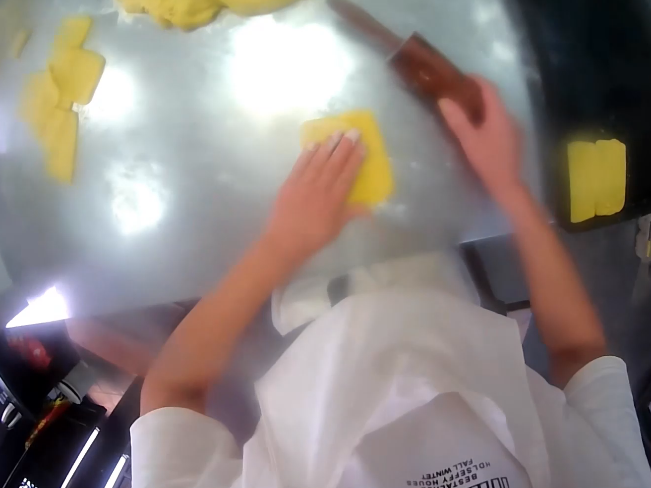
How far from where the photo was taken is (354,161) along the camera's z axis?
0.374m

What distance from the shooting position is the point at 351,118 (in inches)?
14.56

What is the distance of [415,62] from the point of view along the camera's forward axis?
28.4 cm

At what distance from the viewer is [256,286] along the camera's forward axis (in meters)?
0.351

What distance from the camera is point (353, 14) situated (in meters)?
0.270

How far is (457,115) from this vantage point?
30.3cm

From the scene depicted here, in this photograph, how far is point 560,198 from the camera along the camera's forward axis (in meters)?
0.368

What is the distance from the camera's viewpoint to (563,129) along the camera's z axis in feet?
1.127

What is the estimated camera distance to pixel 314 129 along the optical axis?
1.206ft
